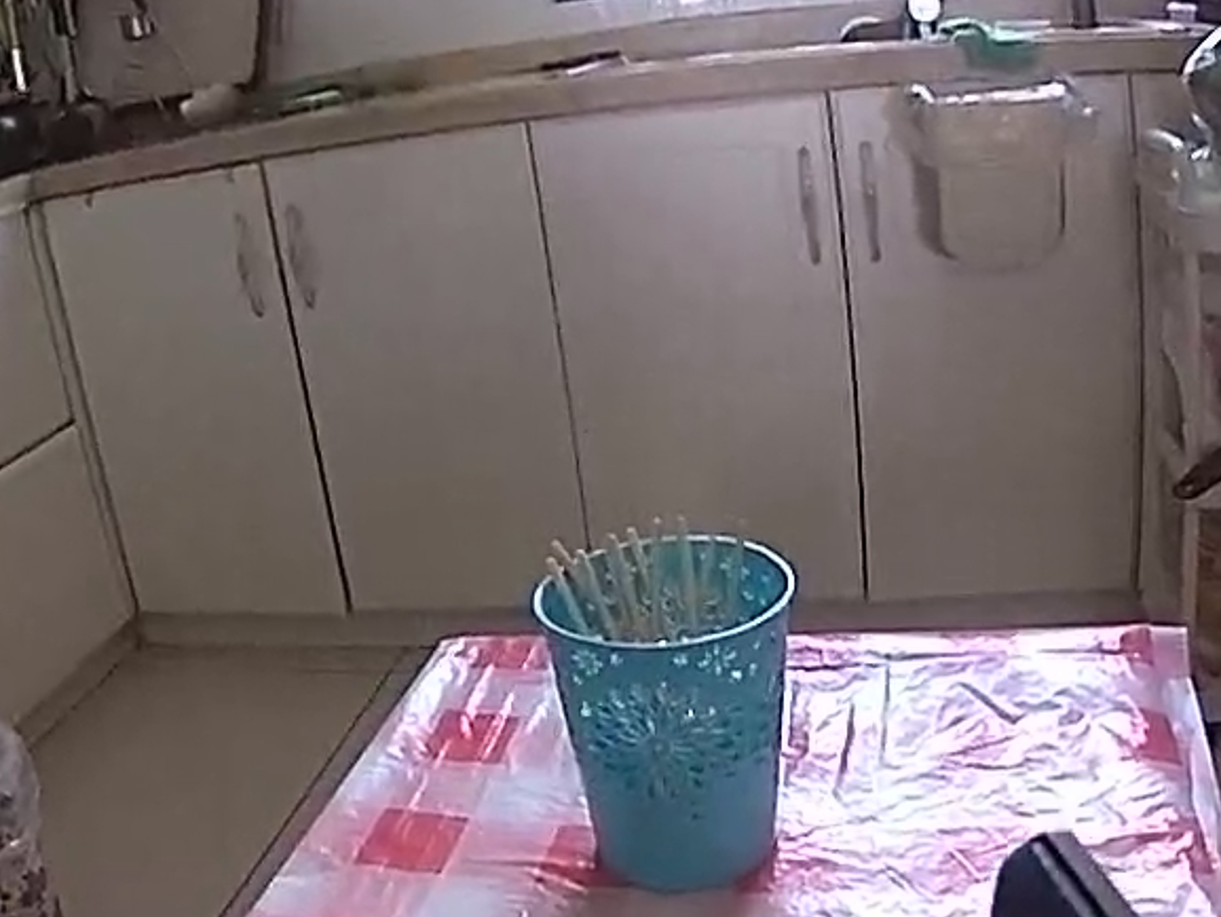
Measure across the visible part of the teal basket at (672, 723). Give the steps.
True size ~ 10.9 cm
Edges: (576, 746), (784, 692)
Size in the image = sqrt((784 - 576)**2 + (746 - 692)**2) = 215 px
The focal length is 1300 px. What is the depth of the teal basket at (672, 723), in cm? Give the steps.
Depth = focal length * true size / size in the image = 1300 * 10.9 / 215 = 65.9 cm
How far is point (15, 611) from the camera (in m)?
1.743
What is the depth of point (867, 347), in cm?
154.9
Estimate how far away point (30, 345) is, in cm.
180.5
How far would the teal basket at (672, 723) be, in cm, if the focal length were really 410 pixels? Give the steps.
Depth = focal length * true size / size in the image = 410 * 10.9 / 215 = 20.8 cm
